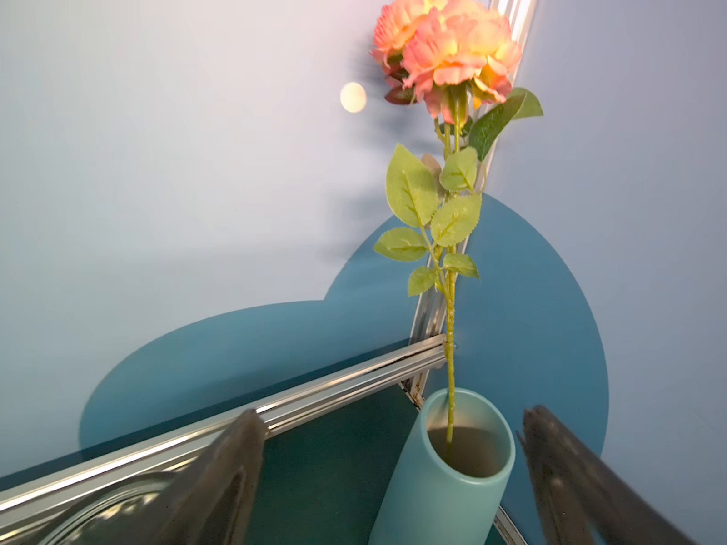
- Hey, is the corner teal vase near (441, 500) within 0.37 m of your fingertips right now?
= yep
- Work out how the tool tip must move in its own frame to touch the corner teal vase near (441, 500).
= right 0.038 m, down 0.145 m, forward 0.058 m
